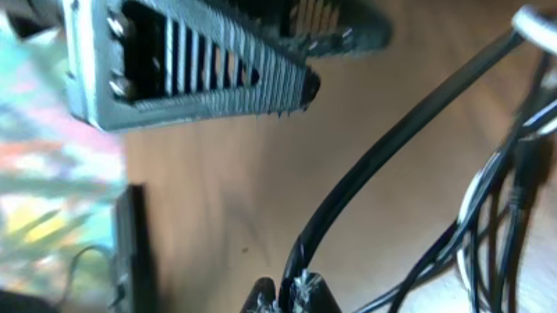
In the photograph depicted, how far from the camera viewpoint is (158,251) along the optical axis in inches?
20.34

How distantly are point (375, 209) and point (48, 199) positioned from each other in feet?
3.579

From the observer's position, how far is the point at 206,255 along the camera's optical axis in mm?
426

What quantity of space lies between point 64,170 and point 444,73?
1032 millimetres

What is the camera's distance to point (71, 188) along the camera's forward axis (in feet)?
3.748

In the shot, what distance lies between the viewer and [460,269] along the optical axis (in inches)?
8.79

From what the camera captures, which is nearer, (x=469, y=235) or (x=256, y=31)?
(x=256, y=31)

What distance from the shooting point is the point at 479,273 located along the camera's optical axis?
215 mm

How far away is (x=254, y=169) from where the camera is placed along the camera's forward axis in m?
0.389

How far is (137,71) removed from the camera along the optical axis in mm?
153

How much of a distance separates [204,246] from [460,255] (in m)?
0.268

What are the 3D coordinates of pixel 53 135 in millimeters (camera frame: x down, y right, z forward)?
(-46, -495, 994)

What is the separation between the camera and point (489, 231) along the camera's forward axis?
215 mm

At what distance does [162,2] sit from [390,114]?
176mm

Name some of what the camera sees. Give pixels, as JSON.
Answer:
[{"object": "black cable", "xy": [386, 143]}]

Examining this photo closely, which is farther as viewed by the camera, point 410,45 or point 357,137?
point 357,137

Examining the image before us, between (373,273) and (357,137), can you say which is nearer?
(373,273)

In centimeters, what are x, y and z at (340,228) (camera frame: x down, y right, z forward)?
(4.7, 4.0, 29.4)
